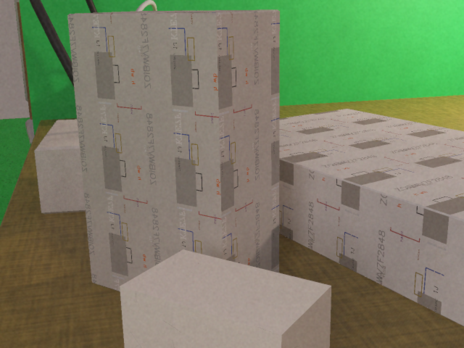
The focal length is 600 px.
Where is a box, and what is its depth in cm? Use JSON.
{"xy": [177, 136], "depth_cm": 30.4}
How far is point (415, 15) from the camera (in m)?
0.981
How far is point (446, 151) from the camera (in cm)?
43.6
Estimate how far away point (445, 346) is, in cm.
29.6
